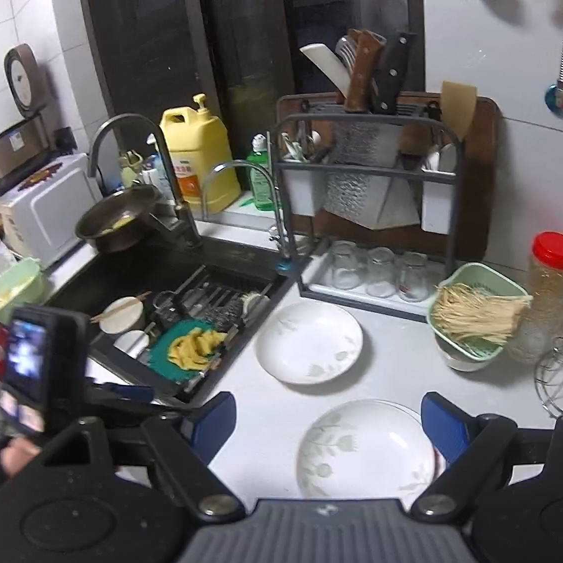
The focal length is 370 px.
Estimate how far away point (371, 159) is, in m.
0.505
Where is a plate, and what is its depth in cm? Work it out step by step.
Location: (310, 341)
Opposite edges: (262, 366), (355, 320)
Apparent span = √((355 − 262)² + (366 − 320)²) = 104 px
Actual span ≈ 18.1 cm
Depth = focal length × actual span / apparent span = 370 × 18.1 / 104 = 64.4 cm
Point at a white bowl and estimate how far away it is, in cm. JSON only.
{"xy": [129, 317], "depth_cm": 98.1}
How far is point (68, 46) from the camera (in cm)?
77.5
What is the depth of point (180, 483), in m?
0.061
